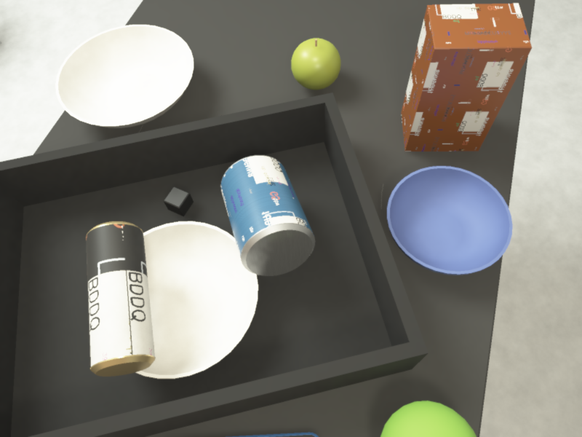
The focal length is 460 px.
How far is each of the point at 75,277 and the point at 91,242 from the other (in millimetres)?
107

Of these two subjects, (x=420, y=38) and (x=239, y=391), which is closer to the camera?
(x=239, y=391)

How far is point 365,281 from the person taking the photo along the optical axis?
1.616ft

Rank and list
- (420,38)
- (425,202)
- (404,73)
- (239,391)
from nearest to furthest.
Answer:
1. (239,391)
2. (420,38)
3. (425,202)
4. (404,73)

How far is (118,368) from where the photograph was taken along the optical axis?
1.285ft

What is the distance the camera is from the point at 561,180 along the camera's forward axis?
1372mm

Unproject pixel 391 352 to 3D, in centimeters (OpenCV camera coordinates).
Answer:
(8.4, 11.3, 38.6)

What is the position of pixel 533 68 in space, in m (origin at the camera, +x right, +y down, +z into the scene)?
(0.838, -0.519, 1.589)

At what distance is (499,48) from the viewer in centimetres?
42.9

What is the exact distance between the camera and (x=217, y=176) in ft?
1.854

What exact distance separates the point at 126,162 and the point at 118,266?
16.3cm

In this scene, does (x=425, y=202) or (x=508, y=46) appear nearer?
(x=508, y=46)

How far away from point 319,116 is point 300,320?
0.234m

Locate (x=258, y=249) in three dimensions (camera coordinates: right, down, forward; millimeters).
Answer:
(-30, 29, 425)

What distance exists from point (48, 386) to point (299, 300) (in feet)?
0.865

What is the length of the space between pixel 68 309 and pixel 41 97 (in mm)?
1411

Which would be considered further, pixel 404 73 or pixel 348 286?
pixel 404 73

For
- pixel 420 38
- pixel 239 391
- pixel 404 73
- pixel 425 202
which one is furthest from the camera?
pixel 404 73

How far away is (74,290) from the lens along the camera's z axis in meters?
0.503

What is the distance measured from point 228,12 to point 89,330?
52.7 cm

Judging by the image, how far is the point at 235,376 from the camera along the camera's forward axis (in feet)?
1.485

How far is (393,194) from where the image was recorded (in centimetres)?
50.1

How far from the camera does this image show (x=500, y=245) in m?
0.477
